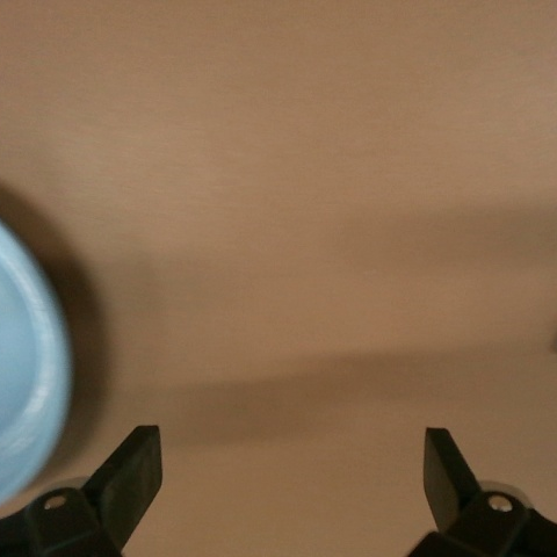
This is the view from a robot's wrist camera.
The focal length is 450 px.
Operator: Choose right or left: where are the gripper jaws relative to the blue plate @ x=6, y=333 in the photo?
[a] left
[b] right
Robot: b
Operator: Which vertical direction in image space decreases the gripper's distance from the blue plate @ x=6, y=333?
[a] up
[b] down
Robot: a
